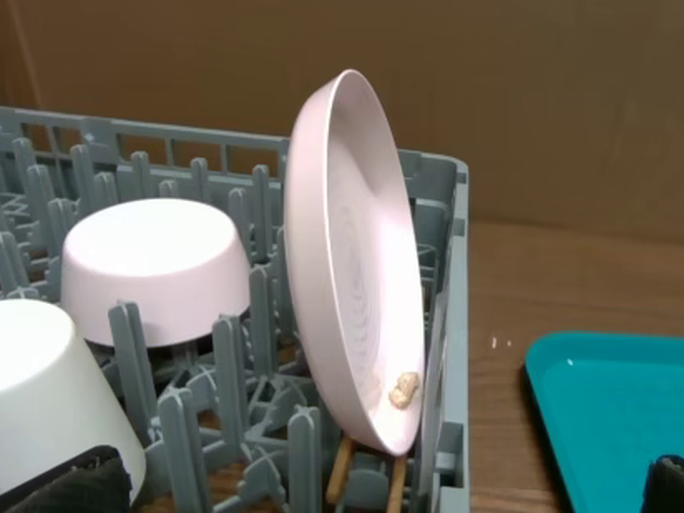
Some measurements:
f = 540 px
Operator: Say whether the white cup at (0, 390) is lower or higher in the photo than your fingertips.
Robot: The white cup at (0, 390) is higher in the photo.
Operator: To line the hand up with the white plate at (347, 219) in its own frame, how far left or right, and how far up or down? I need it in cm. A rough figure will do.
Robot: It's 2 centimeters left and 3 centimeters down in the gripper's frame.
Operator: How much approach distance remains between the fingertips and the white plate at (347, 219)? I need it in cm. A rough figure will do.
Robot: Something like 22 centimeters.
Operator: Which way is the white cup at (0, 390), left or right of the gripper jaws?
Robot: Left, I think.
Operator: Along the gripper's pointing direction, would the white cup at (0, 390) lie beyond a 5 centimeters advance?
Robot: yes
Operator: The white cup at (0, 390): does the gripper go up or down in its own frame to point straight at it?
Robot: In the gripper frame, the vertical direction toward the white cup at (0, 390) is down.
